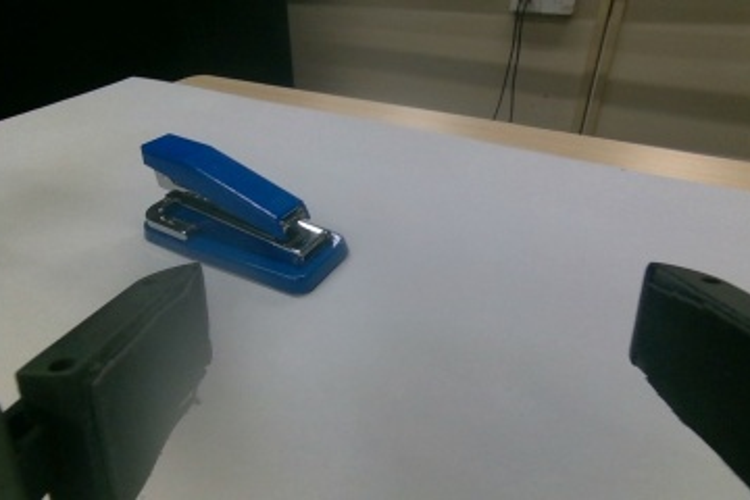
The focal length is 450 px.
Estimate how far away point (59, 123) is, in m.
0.469
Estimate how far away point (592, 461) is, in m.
0.163
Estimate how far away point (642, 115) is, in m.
1.307
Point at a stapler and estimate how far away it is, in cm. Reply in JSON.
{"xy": [228, 219], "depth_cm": 26.1}
